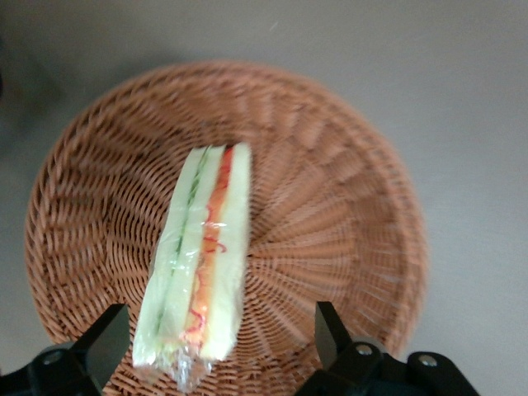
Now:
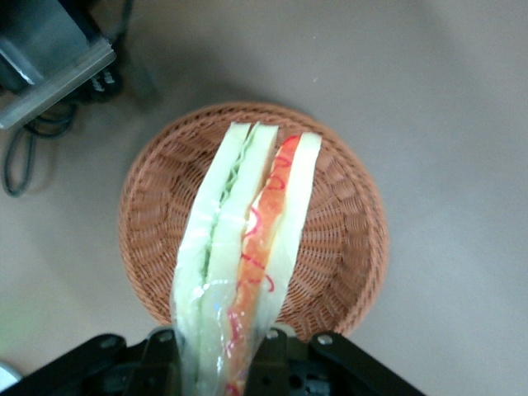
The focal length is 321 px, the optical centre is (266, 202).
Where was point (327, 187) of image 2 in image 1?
[319, 169]
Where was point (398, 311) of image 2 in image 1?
[444, 313]
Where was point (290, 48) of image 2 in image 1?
out of view
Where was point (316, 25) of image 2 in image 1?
out of view
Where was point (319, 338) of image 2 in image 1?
on the gripper
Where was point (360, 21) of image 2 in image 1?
out of view
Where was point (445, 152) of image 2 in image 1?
[464, 91]
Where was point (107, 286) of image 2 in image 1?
hidden
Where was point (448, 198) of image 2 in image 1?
[479, 152]
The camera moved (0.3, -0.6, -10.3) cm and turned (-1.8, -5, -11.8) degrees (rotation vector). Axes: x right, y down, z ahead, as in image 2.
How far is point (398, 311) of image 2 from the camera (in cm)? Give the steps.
Match in image 1: (444, 313)
Lens distortion: small
With the camera's turn undone = (444, 313) rotated by (1.8, 5, 11.8) degrees = (453, 345)
Parallax in x = 453 - 398 = 55 px
Pixels from centre = 453 - 266 = 187 px
Depth = (focal length × move right - pixels from centre × move ahead) / parallax = (321 × 0.3 - 187 × (-10.3)) / 55 = (96.3 - (-1926.1)) / 55 = 2022.4 / 55 = 36.8 cm
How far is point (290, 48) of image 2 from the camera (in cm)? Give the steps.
Match in image 1: out of view, so can't triangulate
Depth ≈ 33.4 cm
